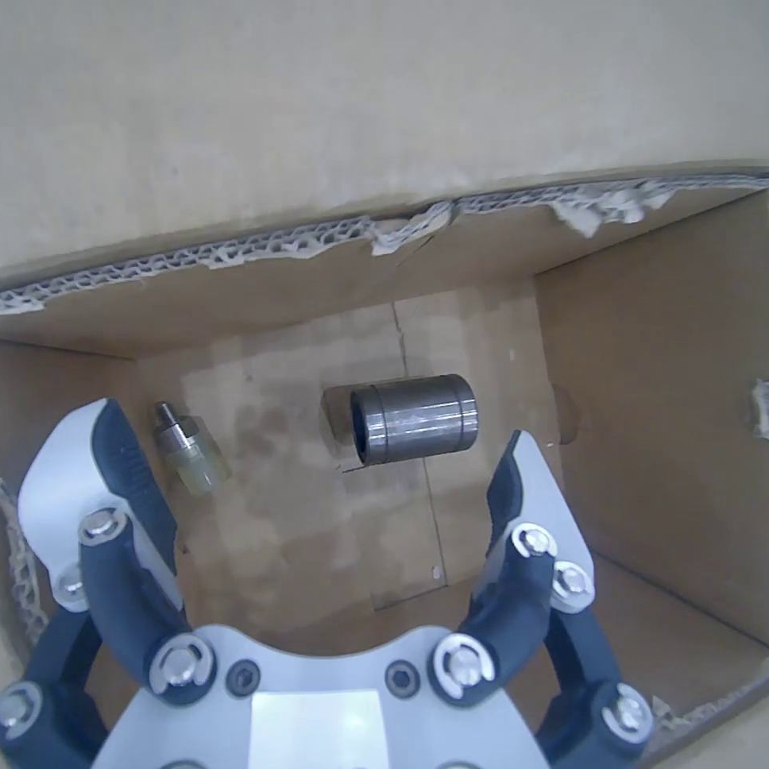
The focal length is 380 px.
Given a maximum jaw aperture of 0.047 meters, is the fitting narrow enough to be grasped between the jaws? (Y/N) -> Y
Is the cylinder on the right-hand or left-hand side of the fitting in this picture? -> right
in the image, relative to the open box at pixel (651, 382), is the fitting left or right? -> left
